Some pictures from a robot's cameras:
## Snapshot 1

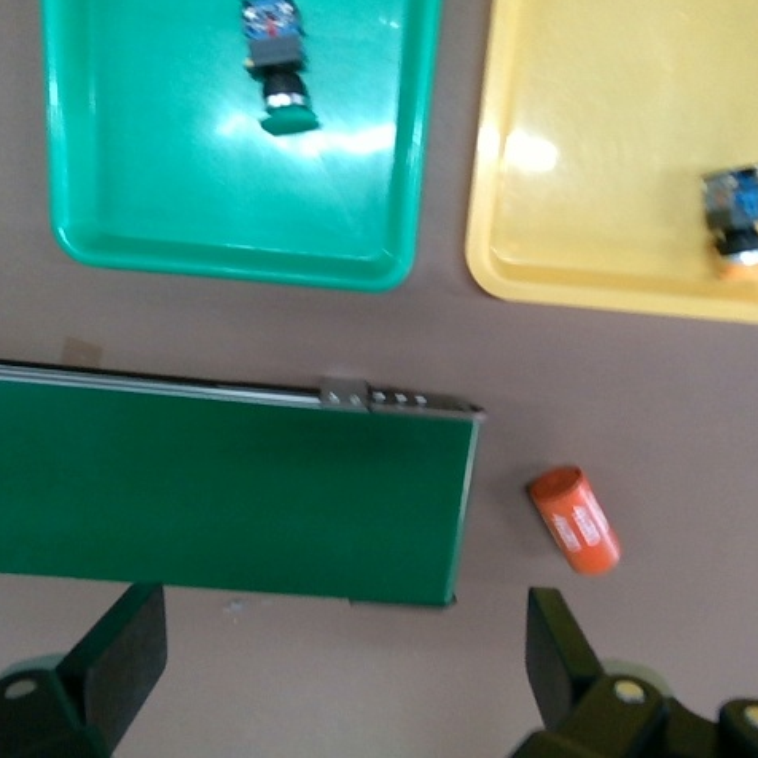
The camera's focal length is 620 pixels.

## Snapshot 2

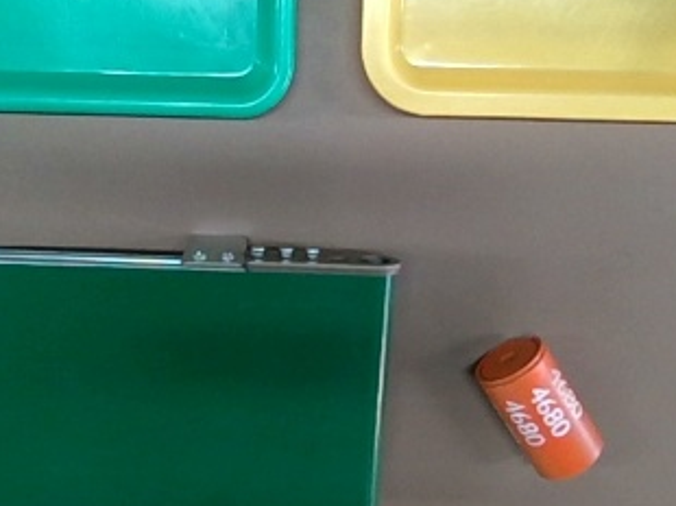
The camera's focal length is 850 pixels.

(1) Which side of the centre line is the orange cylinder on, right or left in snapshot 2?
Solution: right
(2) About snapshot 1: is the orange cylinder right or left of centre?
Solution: right
